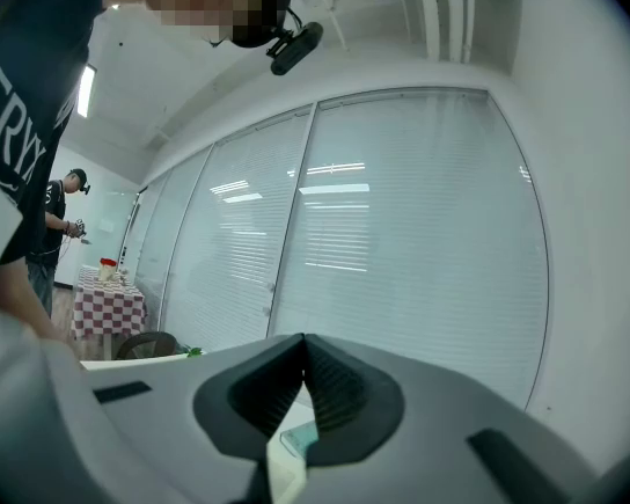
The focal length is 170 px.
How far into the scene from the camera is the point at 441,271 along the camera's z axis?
1.707 ft

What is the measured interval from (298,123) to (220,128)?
97.0 centimetres

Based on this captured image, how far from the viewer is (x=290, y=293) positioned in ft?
2.34

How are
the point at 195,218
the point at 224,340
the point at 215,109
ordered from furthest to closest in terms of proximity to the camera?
1. the point at 215,109
2. the point at 195,218
3. the point at 224,340

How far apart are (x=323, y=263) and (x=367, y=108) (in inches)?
34.32

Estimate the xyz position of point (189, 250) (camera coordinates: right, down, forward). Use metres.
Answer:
(-0.857, -0.002, 1.035)

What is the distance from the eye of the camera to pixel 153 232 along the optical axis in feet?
4.60

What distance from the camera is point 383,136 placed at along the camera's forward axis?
0.70 metres

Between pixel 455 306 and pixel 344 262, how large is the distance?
417mm

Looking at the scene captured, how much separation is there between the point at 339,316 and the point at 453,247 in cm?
47.0

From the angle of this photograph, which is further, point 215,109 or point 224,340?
point 215,109

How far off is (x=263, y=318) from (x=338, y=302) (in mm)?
338

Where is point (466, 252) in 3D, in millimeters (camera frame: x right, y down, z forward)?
(518, 5, 498)

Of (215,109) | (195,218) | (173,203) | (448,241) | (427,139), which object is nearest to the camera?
(448,241)

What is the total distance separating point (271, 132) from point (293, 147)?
0.29m

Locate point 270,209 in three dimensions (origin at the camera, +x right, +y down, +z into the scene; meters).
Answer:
(-0.223, -0.215, 0.841)

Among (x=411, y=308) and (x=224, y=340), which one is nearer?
(x=411, y=308)

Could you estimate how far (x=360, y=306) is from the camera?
60.1 cm

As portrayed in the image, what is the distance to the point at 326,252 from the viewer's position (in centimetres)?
69.3

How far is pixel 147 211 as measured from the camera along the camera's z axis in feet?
5.51

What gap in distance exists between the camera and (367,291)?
1.982 ft

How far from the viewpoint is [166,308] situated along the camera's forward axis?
1.03 metres

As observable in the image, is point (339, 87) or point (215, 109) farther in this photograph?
point (215, 109)
